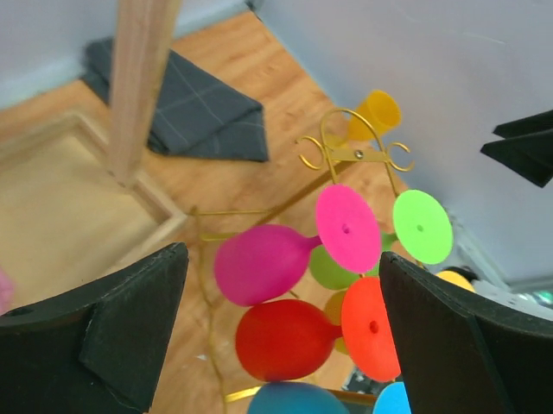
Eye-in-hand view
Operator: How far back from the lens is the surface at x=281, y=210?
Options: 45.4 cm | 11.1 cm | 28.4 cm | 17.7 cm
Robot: 45.4 cm
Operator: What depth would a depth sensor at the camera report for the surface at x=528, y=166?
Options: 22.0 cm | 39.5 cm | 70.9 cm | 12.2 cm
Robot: 39.5 cm
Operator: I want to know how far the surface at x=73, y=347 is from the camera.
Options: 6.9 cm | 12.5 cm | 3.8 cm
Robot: 6.9 cm
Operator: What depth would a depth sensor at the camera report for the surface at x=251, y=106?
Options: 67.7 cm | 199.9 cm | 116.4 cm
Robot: 67.7 cm
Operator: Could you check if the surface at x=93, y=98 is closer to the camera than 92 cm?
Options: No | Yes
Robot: Yes
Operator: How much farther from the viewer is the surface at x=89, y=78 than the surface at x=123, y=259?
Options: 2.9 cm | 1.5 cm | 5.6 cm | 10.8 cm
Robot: 10.8 cm
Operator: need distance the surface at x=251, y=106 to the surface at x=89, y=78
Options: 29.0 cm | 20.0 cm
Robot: 29.0 cm
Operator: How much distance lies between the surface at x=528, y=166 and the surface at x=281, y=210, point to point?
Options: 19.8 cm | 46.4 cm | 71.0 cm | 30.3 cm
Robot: 30.3 cm
